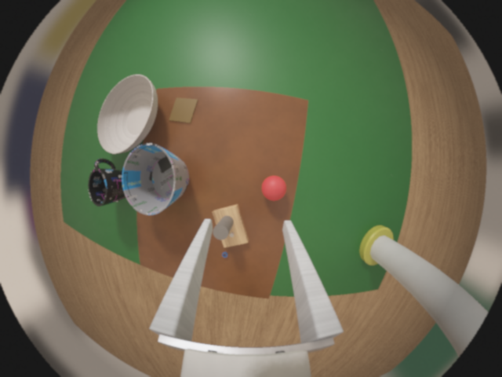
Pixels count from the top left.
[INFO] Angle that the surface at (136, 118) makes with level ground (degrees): 0
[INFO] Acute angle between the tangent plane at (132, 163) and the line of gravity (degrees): 8
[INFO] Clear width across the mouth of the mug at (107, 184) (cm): 6.3
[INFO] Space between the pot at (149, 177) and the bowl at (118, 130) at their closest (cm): 2.4
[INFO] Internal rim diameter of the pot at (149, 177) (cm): 10.6
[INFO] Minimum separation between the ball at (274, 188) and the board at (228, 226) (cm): 4.9
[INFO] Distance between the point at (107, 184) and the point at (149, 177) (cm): 8.9
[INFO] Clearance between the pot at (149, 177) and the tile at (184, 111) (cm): 6.5
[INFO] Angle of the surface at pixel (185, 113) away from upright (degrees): 90
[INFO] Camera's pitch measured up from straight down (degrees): 6
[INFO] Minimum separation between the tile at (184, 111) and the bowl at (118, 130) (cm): 2.9
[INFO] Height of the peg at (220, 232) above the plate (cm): 5.4
